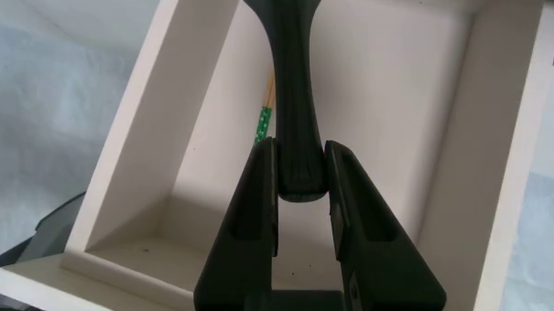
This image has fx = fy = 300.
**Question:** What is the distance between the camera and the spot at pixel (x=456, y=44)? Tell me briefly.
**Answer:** Depth: 37.8 centimetres.

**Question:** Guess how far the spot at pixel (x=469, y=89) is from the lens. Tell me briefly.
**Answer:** Roughly 33.3 centimetres from the viewpoint.

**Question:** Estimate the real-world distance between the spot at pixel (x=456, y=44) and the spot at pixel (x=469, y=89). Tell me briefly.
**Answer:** approx 8.2 centimetres

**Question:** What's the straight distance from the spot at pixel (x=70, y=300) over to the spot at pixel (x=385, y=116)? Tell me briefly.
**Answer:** The distance is about 37.0 centimetres.

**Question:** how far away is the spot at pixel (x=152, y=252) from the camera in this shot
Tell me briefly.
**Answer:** 31.7 centimetres from the camera.

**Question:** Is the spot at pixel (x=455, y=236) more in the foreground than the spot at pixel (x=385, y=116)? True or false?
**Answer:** True.

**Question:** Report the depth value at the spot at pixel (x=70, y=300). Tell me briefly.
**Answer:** Roughly 21.9 centimetres from the viewpoint.

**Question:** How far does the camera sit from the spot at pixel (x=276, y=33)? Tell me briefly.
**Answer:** 19.4 centimetres.

